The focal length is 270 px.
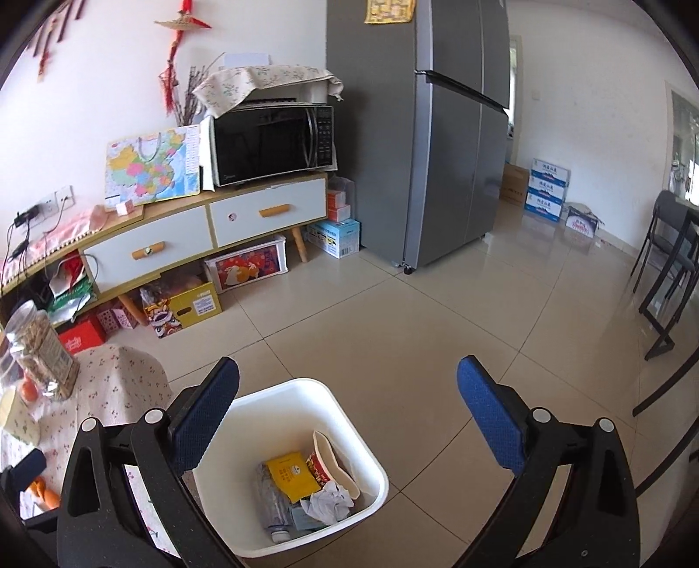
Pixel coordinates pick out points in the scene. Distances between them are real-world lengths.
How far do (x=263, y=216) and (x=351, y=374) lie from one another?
63.6 cm

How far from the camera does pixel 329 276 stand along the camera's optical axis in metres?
1.118

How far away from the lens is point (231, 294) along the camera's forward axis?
0.998m

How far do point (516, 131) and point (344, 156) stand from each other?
96.95 inches

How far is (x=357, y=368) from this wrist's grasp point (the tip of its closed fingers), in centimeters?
62.6

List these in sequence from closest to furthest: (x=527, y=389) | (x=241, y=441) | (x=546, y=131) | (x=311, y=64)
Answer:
(x=241, y=441), (x=527, y=389), (x=311, y=64), (x=546, y=131)

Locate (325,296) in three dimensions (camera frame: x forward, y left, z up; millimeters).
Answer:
(1006, 91, -39)

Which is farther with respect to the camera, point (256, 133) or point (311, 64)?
point (311, 64)

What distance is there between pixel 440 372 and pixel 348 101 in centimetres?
112.2

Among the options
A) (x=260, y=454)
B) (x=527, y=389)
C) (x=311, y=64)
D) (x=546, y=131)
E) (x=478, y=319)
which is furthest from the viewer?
(x=546, y=131)

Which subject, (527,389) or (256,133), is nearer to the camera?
(527,389)

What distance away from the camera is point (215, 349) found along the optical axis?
0.759 meters

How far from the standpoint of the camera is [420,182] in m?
0.906

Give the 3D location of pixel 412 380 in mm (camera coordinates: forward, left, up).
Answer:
(685, -170, -258)

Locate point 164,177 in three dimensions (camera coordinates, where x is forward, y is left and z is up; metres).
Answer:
(0.770, 0.692, 0.404)

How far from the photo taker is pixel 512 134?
2.278 metres

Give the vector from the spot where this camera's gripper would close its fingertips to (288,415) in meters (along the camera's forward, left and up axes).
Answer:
(0.269, 0.102, -0.177)

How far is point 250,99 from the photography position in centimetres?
72.0

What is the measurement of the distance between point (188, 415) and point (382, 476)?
279 mm

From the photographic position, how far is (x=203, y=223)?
0.806m

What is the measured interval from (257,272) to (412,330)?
0.656 meters

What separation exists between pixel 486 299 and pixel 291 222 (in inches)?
33.07

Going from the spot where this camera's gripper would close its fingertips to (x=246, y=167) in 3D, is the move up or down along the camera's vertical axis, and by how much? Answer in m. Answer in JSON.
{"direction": "up", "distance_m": 0.423}

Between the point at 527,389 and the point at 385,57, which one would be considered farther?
the point at 385,57

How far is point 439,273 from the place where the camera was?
3.743 ft

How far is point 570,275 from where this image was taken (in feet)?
3.799

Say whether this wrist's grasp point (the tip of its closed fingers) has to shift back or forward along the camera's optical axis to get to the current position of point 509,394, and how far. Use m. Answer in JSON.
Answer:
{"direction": "back", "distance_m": 0.055}
